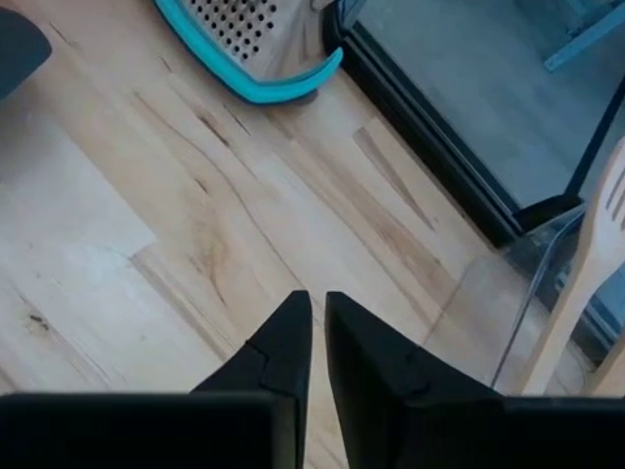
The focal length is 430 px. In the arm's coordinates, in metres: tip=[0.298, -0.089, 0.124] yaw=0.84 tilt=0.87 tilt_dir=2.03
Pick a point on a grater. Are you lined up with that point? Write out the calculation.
Grater: at (254, 39)
Going straight down, the gripper lands at: (191, 369)
Error right in the picture ≈ 0.008 m
Error up in the picture ≈ 0.189 m
Picture right, in the arm's axes = (cos(yaw), sin(yaw)) = (cos(0.84), sin(0.84)) = (0.667, 0.745)
Picture up, in the arm's axes = (-sin(yaw), cos(yaw)) = (-0.745, 0.667)
Move = error right · picture right + error up · picture up = 0.008 · (0.667, 0.745) + 0.189 · (-0.745, 0.667) = (-0.135, 0.132) m
Target = tip + move = (0.298, -0.089) + (-0.135, 0.132) = (0.163, 0.043) m
Length of the move = √((-0.135)² + 0.132²) = 0.189 m
Lined up (within 0.02 m)? 0.189 ≥ 0.02, so no
